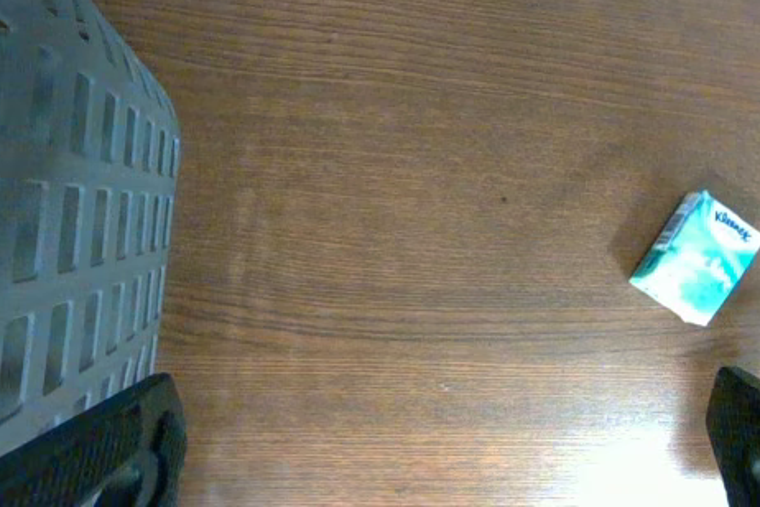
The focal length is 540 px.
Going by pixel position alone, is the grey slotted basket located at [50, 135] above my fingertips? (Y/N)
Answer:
Y
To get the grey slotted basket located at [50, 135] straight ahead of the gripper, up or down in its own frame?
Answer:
up
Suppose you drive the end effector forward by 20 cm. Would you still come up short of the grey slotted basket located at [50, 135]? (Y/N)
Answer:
N
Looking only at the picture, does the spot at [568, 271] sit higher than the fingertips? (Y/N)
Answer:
Y
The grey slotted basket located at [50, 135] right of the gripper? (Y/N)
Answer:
N
